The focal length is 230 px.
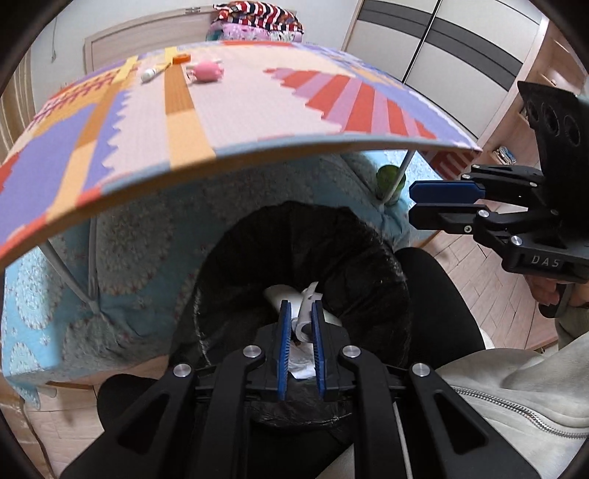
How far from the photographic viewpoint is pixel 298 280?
12.71 inches

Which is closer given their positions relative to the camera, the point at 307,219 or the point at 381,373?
the point at 381,373

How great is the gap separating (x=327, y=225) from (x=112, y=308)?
0.381 meters

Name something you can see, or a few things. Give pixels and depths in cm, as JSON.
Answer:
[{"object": "black trash bag", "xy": [305, 251], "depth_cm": 28.0}, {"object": "blue patterned cloth", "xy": [147, 240], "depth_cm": 34.2}]

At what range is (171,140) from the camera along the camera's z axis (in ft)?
0.378

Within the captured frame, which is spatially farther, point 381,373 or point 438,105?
point 438,105

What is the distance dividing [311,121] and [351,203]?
36.3 centimetres

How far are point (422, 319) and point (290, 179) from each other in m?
0.382

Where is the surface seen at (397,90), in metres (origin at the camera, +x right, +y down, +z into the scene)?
(0.186, -0.313, 0.325)

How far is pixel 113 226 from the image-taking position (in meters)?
0.336

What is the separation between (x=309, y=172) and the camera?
1.684 feet

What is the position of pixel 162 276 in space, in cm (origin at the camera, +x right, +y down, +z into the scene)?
(-23.2, 4.0, 32.6)

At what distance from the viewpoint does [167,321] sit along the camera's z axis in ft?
0.996

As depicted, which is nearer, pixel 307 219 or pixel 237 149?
pixel 237 149

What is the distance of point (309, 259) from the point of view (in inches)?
11.59

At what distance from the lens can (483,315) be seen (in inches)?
41.52

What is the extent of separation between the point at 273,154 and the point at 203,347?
156mm

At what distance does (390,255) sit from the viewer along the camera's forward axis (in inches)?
10.03
